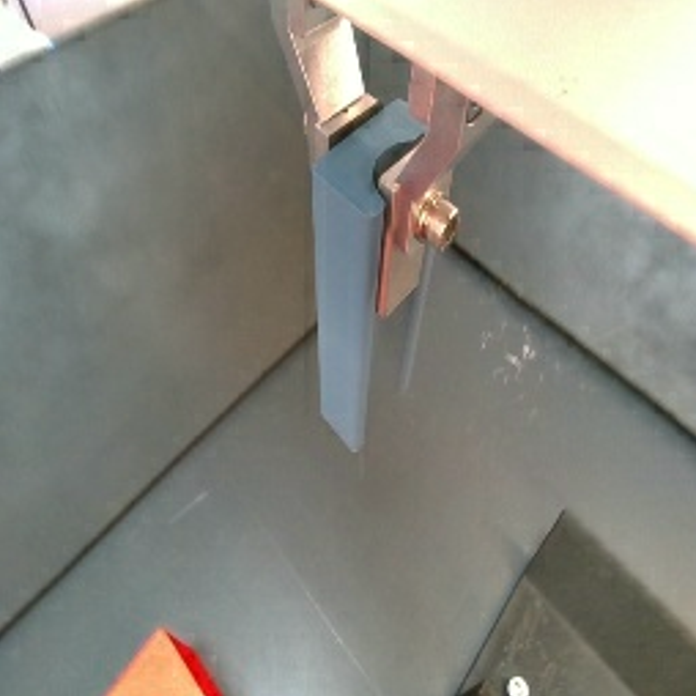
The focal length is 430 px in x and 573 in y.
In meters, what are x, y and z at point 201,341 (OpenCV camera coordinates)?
(-0.107, -0.004, 0.311)

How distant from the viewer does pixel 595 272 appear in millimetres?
338

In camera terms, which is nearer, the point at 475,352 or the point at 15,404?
the point at 15,404

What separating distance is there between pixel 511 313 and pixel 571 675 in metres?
0.206

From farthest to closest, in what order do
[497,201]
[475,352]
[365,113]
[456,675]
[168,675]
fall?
[497,201] > [475,352] > [456,675] > [168,675] > [365,113]

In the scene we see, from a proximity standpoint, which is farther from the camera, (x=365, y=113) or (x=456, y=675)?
(x=456, y=675)

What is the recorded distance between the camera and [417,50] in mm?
74

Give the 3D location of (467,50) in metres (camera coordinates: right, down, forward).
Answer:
(0.019, -0.035, 0.068)

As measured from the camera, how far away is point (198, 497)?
0.300 meters

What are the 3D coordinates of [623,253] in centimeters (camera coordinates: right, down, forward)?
(21.1, -5.4, 32.9)

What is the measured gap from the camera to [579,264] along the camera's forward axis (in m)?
0.344

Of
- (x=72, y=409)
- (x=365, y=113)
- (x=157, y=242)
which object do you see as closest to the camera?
(x=365, y=113)

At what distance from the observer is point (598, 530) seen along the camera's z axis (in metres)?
0.287

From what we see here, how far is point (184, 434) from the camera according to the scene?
0.308 metres

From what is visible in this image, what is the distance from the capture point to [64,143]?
263 millimetres

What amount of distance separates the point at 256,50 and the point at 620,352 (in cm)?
32.6

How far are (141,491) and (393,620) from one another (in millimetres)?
182

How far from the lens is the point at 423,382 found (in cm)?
34.1

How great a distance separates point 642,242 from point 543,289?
72 millimetres

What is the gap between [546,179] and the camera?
0.358 metres

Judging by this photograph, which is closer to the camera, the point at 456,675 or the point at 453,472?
the point at 456,675

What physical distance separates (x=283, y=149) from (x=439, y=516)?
237 mm

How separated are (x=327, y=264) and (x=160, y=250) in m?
0.199
